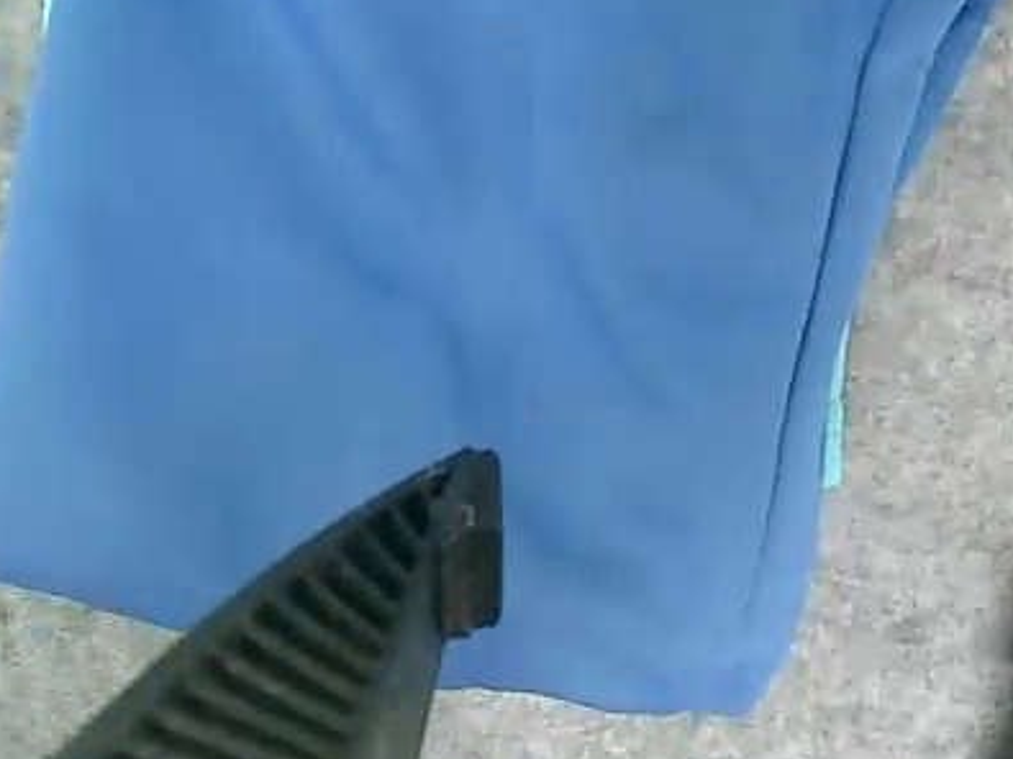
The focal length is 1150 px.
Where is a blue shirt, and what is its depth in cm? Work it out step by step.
Pixel: (491, 124)
Endpoints: (37, 87), (884, 217)
Size in pixels = √((884 − 37)² + (217 − 87)²) = 857 px
Physical size ≈ 13.5 cm
Depth = focal length × physical size / size in pixels = 1150 × 13.5 / 857 = 18.1 cm
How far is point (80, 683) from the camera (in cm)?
23.9
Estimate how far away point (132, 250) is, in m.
0.182
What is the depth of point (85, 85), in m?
0.176
